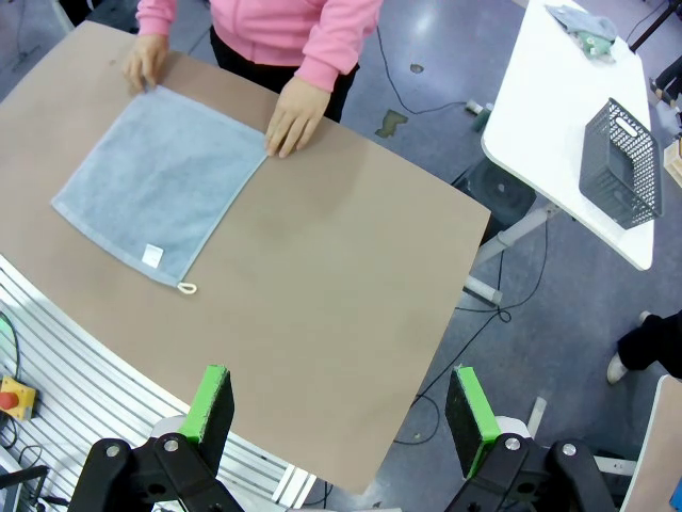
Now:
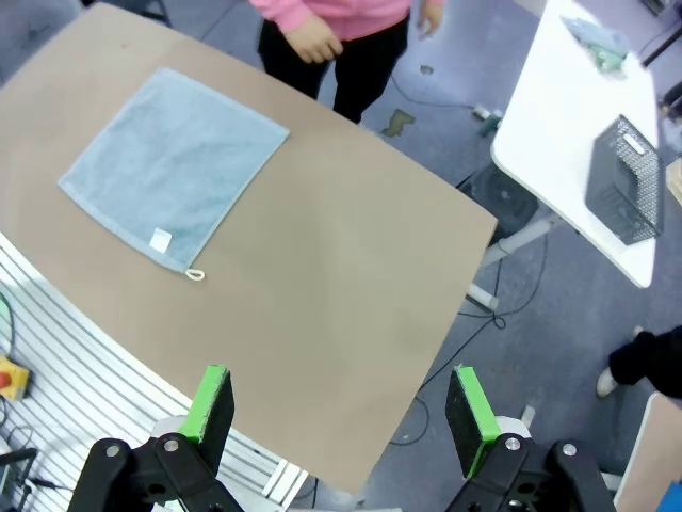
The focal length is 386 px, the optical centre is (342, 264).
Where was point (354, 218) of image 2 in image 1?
[345, 220]
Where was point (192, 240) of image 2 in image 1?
[183, 254]
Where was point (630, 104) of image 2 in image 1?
[620, 87]
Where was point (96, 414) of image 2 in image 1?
[104, 429]
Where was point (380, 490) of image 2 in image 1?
[395, 490]
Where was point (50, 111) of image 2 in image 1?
[42, 134]
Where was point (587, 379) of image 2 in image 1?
[597, 367]
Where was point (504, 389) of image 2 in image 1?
[513, 383]
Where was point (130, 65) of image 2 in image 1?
[117, 84]
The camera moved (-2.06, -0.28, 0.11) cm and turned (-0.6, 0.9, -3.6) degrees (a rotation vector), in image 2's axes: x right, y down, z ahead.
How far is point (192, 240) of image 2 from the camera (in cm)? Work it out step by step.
Match in image 1: (183, 254)
Lens distortion: too large to triangulate
Depth by eye: about 62.6 cm
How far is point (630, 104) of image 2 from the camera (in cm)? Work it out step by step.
Match in image 1: (620, 87)
Lens distortion: too large to triangulate
Depth by eye: about 105.2 cm
